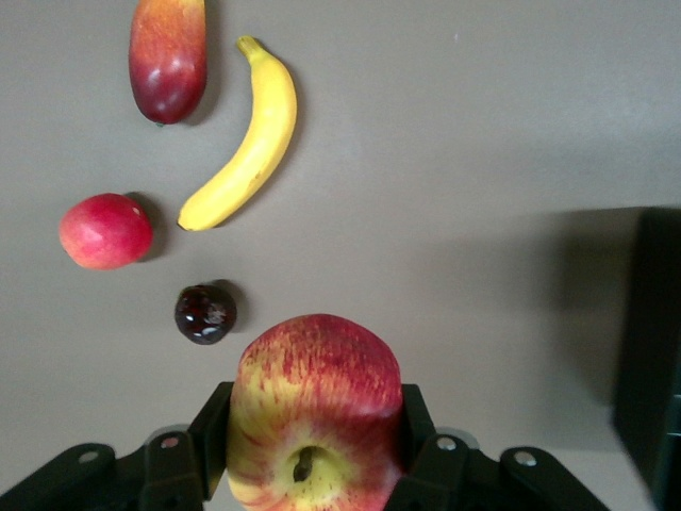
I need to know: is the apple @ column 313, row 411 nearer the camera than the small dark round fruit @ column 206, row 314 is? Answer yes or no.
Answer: yes
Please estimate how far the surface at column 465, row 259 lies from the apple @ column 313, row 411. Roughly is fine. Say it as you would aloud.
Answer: three hundred seven millimetres
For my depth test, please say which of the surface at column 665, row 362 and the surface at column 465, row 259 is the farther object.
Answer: the surface at column 465, row 259
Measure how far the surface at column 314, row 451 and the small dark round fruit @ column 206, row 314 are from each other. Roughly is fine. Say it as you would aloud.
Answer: two hundred ninety-nine millimetres
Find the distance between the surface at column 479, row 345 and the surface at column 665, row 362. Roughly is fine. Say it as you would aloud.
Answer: one hundred fifty-three millimetres
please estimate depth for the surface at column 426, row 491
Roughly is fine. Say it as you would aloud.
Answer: eighty-seven millimetres
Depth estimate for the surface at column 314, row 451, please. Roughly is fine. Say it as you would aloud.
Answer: one hundred thirty millimetres
